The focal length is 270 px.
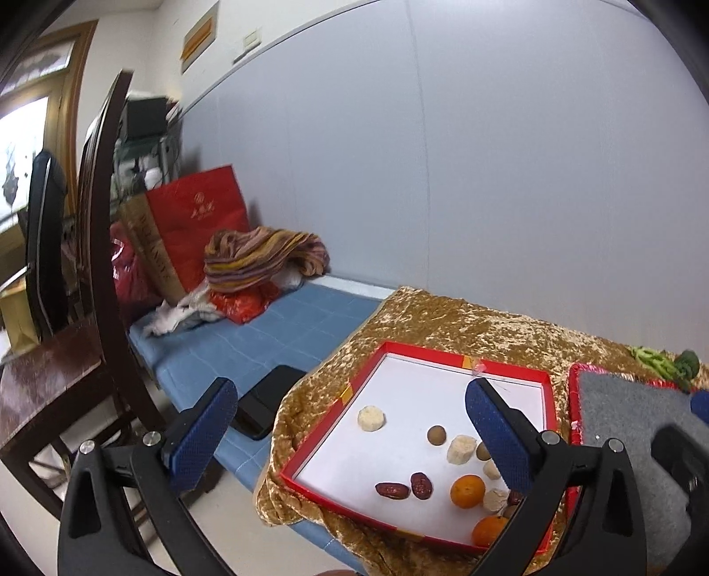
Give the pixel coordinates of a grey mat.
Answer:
(629, 425)

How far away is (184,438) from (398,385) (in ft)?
1.078

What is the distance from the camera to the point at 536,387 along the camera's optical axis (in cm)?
31.5

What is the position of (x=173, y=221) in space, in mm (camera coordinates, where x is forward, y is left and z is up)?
(551, 440, 194)

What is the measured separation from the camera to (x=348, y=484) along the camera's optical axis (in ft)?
0.753

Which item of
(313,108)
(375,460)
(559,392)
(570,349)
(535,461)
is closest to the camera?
(535,461)

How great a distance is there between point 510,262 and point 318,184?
1.597 feet

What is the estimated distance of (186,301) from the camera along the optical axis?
1.736ft

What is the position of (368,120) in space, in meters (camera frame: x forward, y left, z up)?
(0.506, -0.036, 0.394)

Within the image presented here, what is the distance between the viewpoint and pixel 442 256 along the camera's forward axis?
0.544 metres

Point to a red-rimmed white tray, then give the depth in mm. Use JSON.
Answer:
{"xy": [510, 371], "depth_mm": 333}

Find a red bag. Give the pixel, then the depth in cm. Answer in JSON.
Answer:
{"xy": [200, 222], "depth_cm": 61.2}

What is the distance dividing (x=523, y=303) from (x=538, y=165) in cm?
27.0

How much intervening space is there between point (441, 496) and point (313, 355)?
0.303m

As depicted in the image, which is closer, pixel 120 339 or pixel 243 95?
pixel 120 339

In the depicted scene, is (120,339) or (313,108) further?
(313,108)

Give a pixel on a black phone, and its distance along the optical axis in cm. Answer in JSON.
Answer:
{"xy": [270, 401], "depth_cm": 34.6}

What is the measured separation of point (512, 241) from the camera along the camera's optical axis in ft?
1.460

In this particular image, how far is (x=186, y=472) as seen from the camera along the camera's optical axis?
59 millimetres

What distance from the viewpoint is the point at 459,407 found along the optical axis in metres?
0.311

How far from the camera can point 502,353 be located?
393 mm

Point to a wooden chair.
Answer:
(102, 230)
